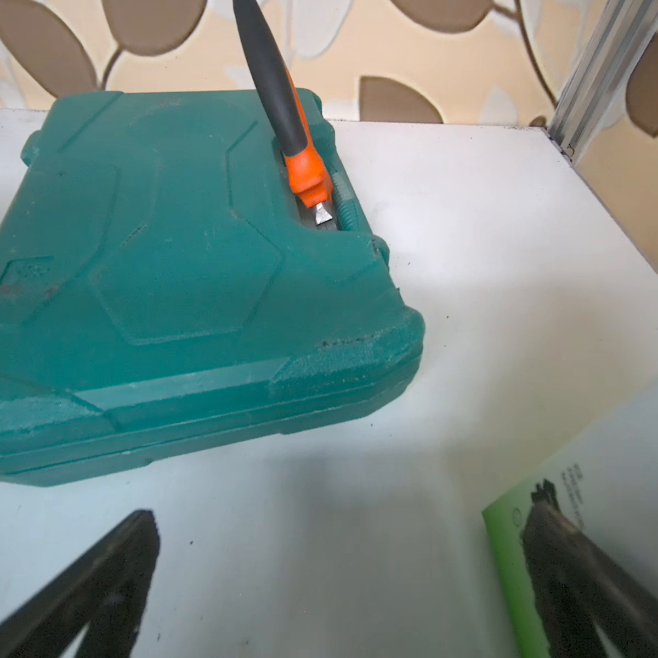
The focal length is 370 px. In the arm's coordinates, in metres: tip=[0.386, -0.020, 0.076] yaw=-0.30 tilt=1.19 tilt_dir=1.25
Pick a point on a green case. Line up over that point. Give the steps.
Green case: pixel (158, 323)
Where the gripper would land: (326, 579)
Gap right in the picture ≈ -0.068 m
Gap up in the picture ≈ 0.067 m
Picture right, in the arm's axes = (cos(yaw), sin(yaw)) = (cos(-0.30), sin(-0.30)) = (0.955, -0.296)
Picture up, in the arm's axes = (-sin(yaw), cos(yaw)) = (0.296, 0.955)
Move = gap right × picture right + gap up × picture up = -0.068 × (0.955, -0.296) + 0.067 × (0.296, 0.955) = (-0.045, 0.084) m
New position = tip + move = (0.386, -0.020) + (-0.045, 0.084) = (0.341, 0.064) m
Distance to move = √((-0.045)² + 0.084²) = 0.095 m
Lined up before the move (within 0.02 m)? 0.095 ≥ 0.02, so no
